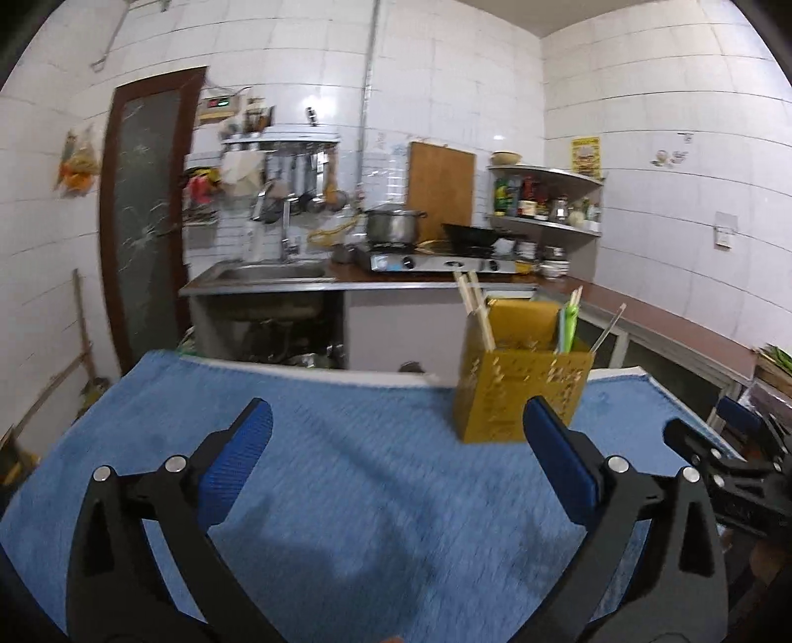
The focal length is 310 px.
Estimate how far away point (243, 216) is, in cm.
138.1
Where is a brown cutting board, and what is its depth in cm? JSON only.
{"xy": [441, 172], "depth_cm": 162.5}
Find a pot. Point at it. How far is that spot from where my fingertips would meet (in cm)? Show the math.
Where the fingertips would meet: pixel (394, 395), depth ≈ 13.1 cm
Pot: pixel (389, 224), depth ≈ 125.7 cm
Ahead = object depth - fingertip depth = 125.7 - 13.1 = 112.6 cm
Right of the fingertips ≈ -2.6 cm
Down from the fingertips ≈ -42.1 cm
Distance = sqrt(ahead^2 + right^2 + down^2) = sqrt(112.6^2 + (-2.6)^2 + (-42.1)^2) = 120.2 cm
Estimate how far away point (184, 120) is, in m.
1.085
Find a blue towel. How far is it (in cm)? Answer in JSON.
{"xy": [367, 528], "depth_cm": 22.4}
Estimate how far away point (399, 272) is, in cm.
122.2
